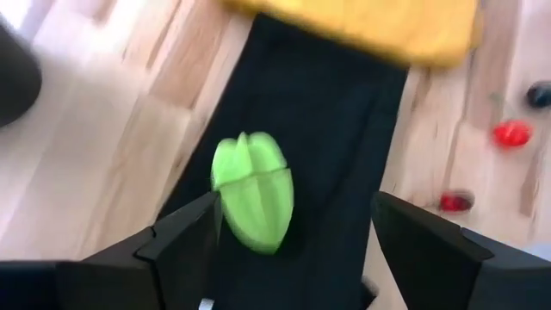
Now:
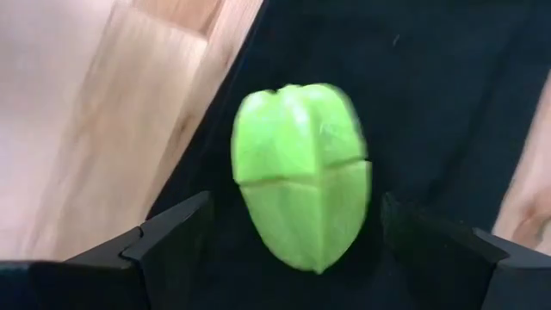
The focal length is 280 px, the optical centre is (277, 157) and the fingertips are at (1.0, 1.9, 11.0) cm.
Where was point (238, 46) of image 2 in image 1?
[210, 114]
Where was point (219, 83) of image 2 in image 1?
[200, 135]
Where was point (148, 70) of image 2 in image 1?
[157, 131]
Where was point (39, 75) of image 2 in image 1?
[94, 137]
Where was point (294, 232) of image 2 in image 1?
[252, 213]
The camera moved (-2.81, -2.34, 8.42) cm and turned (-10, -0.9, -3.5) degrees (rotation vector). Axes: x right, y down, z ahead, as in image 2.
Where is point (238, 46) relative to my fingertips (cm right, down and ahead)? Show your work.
Same point in image 1: (210, 114)
Lens distortion: small
Without the rotation = (210, 114) rotated by (10, 0.9, 3.5) degrees = (216, 58)
Parallax in x = 216 − 238 = -22 px
Pixels from centre = 216 − 277 = -61 px
Depth = (focal length × move right − pixels from centre × move ahead) / parallax = (280 × (-2.81) − (-61) × 8.42) / (-22) = (-786.8 − (-513.62)) / (-22) = -273.18 / (-22) = 12.4 cm
Right of the camera = (x − centre x) × depth / focal length = (238 − 277) × 12.4 / 280 = -1.7 cm
Down from the camera = (y − centre y) × depth / focal length = (46 − 157) × 12.4 / 280 = -4.9 cm
From the fingertips = (right, down, depth) − fingertips = (-1.7, -4.9, 12.4) − (1.0, 1.9, 11.0) = (-2.7, -6.8, 1.4) cm
Would closing now pinch that exact spot? no
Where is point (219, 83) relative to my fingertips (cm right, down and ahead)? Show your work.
Same point in image 1: (200, 135)
Lens distortion: small, but the parallax is too slight for a reliable depth
Depth by eye ≈ 13.1 cm
Right of the camera = (x − centre x) × depth / focal length = (219 − 277) × 13.1 / 280 = -2.7 cm
Down from the camera = (y − centre y) × depth / focal length = (83 − 157) × 13.1 / 280 = -3.5 cm
From the fingertips = (right, down, depth) − fingertips = (-2.7, -3.5, 13.1) − (1.0, 1.9, 11.0) = (-3.7, -5.4, 2.1) cm
Would closing now pinch that exact spot? no
